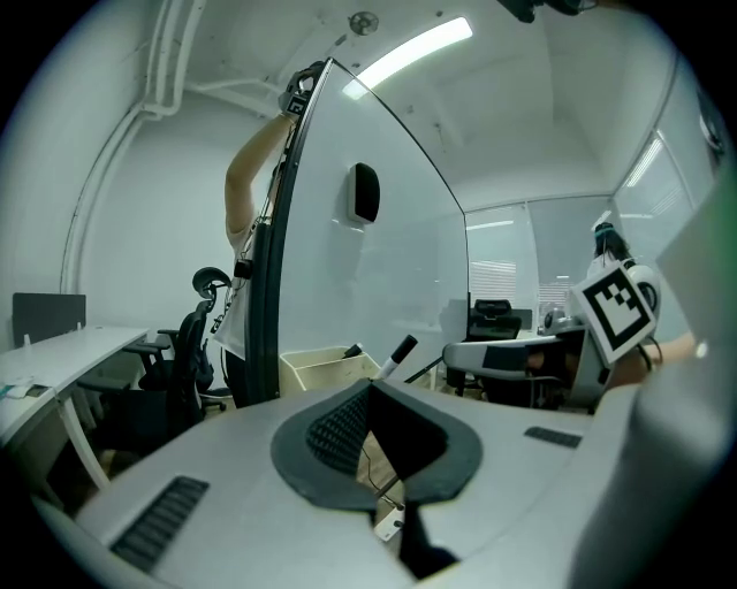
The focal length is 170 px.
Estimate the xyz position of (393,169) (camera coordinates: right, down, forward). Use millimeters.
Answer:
(68, -346, 417)

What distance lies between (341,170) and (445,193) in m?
0.72

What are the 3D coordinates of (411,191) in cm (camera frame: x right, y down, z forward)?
(13.5, -32.5, 49.2)

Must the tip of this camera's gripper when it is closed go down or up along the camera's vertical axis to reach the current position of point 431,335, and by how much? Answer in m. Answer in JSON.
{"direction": "down", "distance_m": 0.091}

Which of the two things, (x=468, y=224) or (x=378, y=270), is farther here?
(x=468, y=224)

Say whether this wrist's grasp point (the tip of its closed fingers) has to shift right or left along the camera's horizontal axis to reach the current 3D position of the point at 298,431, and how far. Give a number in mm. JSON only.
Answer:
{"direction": "left", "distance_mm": 31}

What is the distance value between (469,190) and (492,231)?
74.9 centimetres

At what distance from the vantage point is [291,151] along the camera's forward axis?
21.1cm

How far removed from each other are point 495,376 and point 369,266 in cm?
27.7

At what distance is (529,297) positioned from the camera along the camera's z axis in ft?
5.40

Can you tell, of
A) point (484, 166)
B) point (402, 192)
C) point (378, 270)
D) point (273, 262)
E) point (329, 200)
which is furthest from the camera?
point (484, 166)

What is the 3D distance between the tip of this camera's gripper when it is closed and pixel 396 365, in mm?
119

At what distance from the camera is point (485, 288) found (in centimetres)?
200.7

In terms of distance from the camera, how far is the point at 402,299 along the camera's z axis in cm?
43.8

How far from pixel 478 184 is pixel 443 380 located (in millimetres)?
2854

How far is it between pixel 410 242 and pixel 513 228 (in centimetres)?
230.8

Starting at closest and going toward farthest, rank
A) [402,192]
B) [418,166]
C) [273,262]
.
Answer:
[273,262]
[402,192]
[418,166]

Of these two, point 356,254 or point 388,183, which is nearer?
point 356,254

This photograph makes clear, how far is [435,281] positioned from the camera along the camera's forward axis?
0.62 metres

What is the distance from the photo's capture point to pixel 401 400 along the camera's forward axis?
0.07m

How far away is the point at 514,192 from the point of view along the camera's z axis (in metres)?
1.74

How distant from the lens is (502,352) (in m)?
0.12

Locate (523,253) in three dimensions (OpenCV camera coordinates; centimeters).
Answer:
(192.1, -51.1, 171.2)

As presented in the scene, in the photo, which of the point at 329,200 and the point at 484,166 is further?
the point at 484,166

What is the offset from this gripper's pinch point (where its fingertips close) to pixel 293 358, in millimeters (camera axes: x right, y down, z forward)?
(-112, 35, 112)

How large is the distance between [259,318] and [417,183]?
24.11 inches

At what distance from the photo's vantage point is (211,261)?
1342mm
